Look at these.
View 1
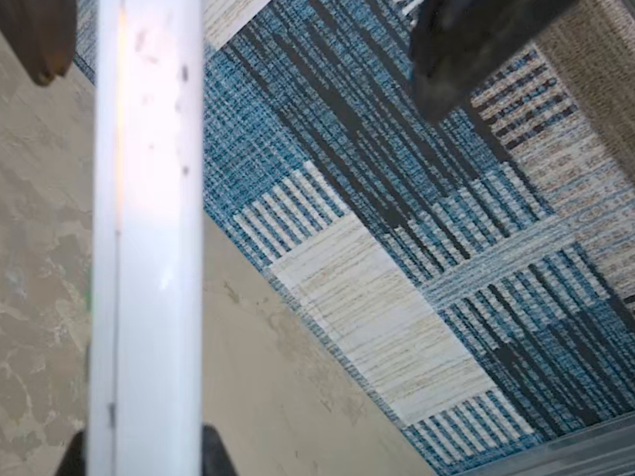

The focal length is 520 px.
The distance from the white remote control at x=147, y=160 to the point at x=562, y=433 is 0.745 m.
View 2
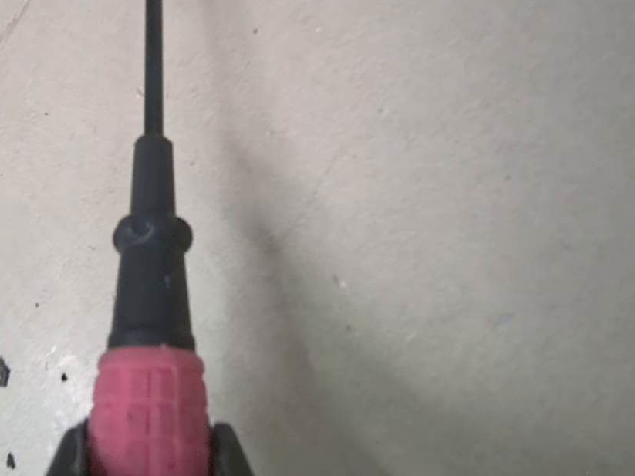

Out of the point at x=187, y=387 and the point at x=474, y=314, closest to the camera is the point at x=187, y=387.
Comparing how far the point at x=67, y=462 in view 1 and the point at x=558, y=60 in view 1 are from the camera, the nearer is the point at x=67, y=462 in view 1.
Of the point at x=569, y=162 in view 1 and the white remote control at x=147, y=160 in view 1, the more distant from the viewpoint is the point at x=569, y=162 in view 1.
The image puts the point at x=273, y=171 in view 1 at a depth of 0.564 m.
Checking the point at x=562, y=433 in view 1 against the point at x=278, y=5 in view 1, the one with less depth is the point at x=278, y=5 in view 1.
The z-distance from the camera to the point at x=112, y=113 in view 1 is 0.068 m.
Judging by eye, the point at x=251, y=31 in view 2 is 0.146 m from the camera.
